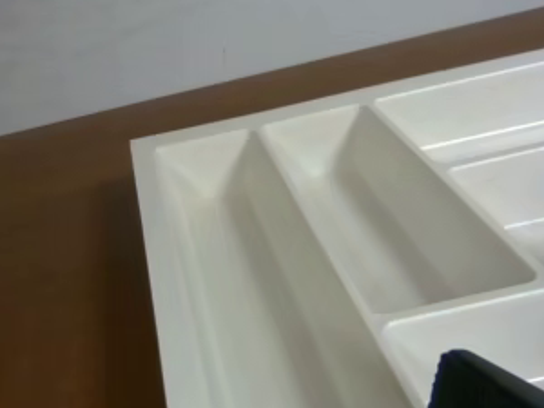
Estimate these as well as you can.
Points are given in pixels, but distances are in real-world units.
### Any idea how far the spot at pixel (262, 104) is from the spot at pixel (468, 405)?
Approx. 0.491 m.

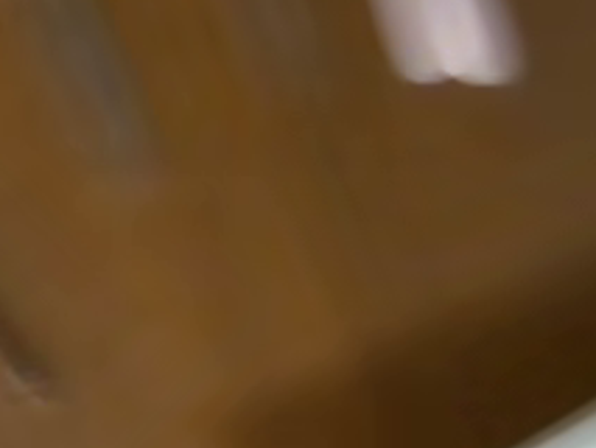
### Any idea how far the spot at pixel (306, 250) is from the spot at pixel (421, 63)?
Approx. 0.083 m.

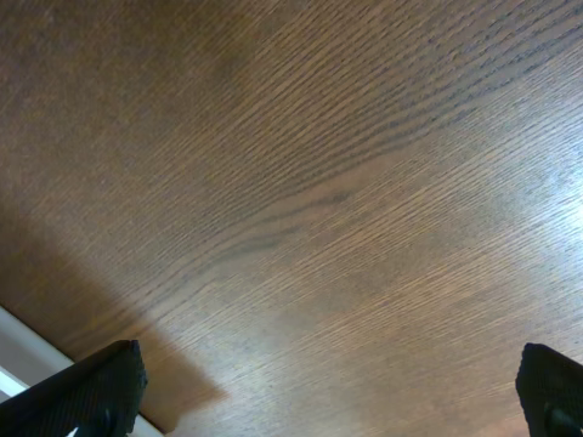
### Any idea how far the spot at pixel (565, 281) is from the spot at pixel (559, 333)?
Approx. 0.042 m.

